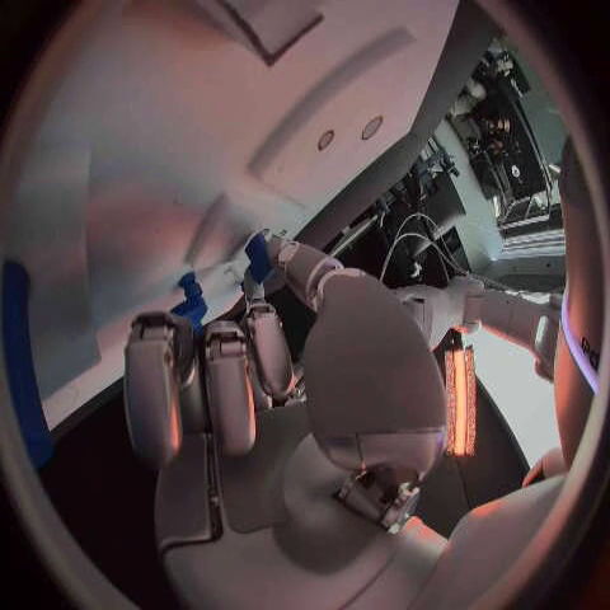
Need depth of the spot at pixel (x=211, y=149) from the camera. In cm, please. About 5.2 cm.
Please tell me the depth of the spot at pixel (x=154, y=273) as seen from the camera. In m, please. Close to 0.081 m.
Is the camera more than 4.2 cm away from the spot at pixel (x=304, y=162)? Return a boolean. true
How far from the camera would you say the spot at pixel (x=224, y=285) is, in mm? About 198 mm from the camera.
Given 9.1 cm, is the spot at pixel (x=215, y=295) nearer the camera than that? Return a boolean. false
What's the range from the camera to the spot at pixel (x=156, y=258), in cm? Close to 7.4 cm.
